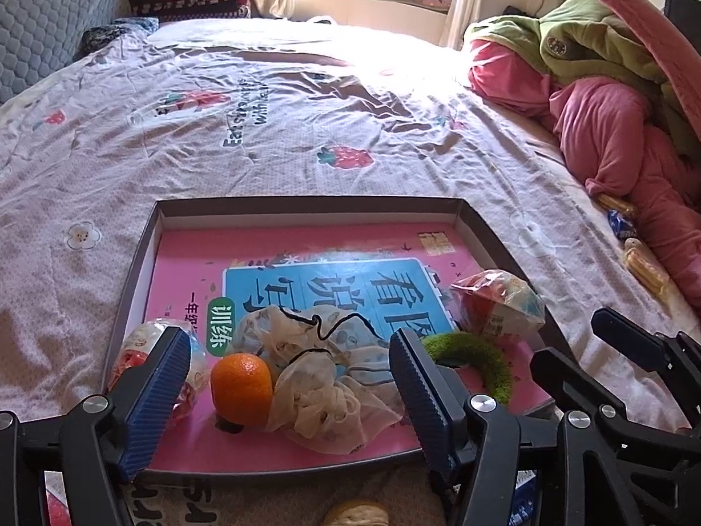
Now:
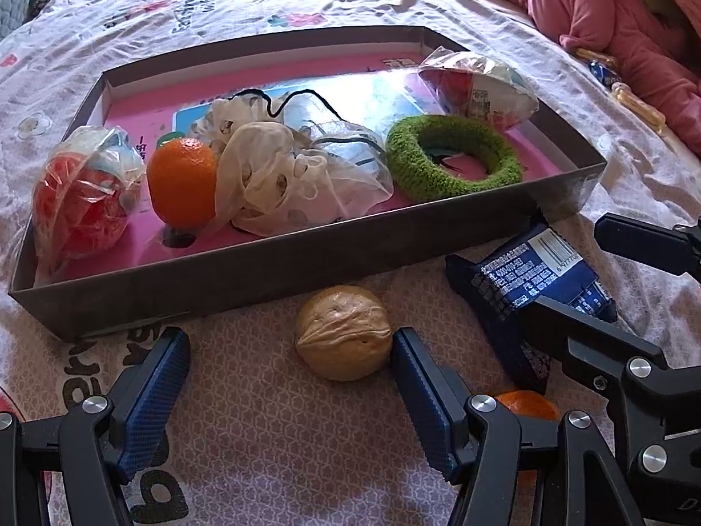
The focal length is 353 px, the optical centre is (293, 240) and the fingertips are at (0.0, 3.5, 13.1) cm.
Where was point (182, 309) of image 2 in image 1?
[232, 487]
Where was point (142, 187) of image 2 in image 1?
[205, 385]
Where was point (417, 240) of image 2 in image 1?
[415, 460]
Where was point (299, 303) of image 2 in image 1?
[320, 492]
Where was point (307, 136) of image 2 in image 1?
[346, 358]
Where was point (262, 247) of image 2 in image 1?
[303, 473]
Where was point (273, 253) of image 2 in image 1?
[310, 475]
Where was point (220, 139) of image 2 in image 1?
[275, 354]
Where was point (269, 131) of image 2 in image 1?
[320, 376]
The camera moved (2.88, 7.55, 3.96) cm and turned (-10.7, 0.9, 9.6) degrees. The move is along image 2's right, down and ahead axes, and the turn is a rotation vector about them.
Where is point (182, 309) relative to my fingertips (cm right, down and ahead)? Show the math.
In image 1: (232, 487)
Lens distortion: too large to triangulate
Estimated depth: about 13.0 cm
Right of the camera: about -4.3 cm
Down from the camera: about 2.6 cm
Offset = (right, down, depth) - fingertips = (-4.3, 2.6, 13.0) - (0.0, 3.5, 13.1) = (-4.3, -0.9, -0.1) cm
Would closing now pinch that exact spot? maybe
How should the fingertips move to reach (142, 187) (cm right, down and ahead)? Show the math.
In image 1: (205, 385)
Lens distortion: too large to triangulate
Estimated depth: about 16.1 cm
Right of the camera: about -7.4 cm
Down from the camera: about -2.6 cm
Offset = (right, down, depth) - fingertips = (-7.4, -2.6, 16.1) - (0.0, 3.5, 13.1) = (-7.4, -6.1, 3.0) cm
Would closing now pinch that exact spot? no
